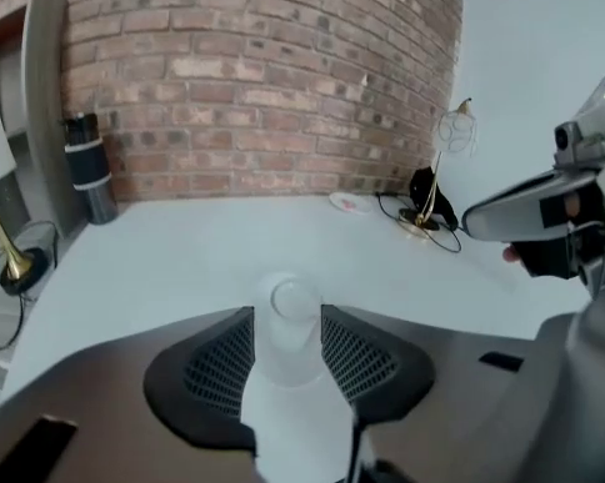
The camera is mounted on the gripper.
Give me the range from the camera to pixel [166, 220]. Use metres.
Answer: 0.381 m
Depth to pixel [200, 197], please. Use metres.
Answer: 0.484 m
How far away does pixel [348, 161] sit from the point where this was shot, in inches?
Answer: 23.8 in
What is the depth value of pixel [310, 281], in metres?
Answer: 0.330 m
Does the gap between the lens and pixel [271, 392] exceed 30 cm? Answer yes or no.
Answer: no
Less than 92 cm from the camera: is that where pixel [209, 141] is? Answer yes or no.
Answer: yes
